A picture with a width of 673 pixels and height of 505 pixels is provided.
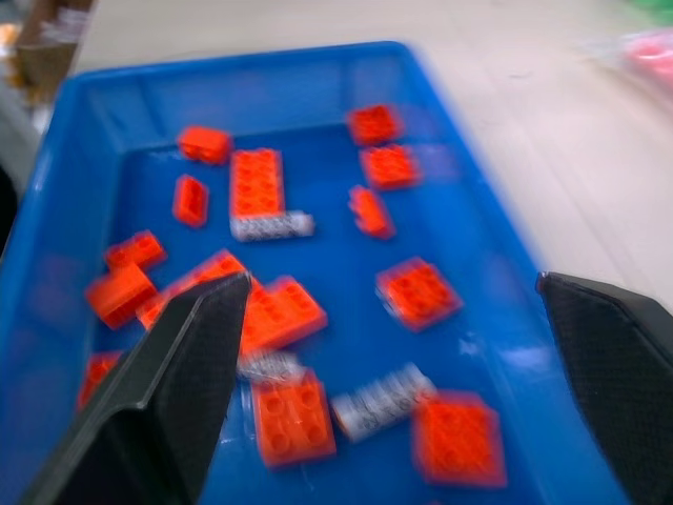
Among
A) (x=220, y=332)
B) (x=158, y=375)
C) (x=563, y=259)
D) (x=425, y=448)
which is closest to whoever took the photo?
(x=158, y=375)

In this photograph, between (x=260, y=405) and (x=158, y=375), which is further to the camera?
(x=260, y=405)

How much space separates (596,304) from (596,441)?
2.6cm

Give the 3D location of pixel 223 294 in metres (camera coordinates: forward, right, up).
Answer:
(0.085, -0.022, -0.009)

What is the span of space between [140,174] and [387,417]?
0.746ft

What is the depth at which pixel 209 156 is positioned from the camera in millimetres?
282

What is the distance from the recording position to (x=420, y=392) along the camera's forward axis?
186 mm

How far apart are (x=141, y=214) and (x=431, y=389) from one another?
0.204 m

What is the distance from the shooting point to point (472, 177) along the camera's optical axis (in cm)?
20.7

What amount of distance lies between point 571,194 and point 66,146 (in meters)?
0.317

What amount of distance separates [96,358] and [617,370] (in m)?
0.216

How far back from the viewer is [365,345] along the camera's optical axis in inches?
8.18

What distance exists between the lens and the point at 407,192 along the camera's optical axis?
27.3 cm

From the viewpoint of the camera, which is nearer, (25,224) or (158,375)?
(158,375)

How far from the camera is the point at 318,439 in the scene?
0.570 ft

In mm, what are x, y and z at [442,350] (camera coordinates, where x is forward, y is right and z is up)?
(206, 55, -49)

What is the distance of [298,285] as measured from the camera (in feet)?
0.719

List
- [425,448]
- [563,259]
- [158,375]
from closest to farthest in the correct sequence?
[158,375]
[425,448]
[563,259]

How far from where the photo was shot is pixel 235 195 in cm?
26.1

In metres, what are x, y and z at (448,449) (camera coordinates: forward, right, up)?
(0.168, 0.048, -0.081)

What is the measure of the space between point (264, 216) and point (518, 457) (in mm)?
178

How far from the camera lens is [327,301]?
0.224m
